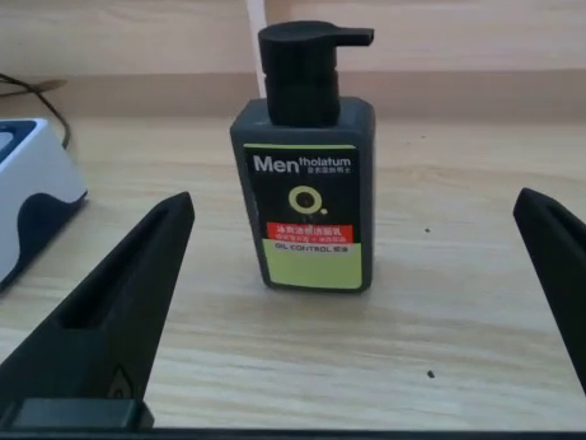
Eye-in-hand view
Prompt: Let me know the depth of the dark green pump bottle at pixel (301, 183). I need it in cm. Roughly is fine.
Response: 20 cm

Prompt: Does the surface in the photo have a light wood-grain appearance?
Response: Yes, the surface has a light wood-grain appearance.

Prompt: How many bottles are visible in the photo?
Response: One bottle.

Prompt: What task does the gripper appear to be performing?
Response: The gripper appears to be approaching the pump bottle with its jaws open, possibly to grasp it.

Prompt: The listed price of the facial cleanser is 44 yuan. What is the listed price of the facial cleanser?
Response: The listed price of the facial cleanser is 44 yuan.

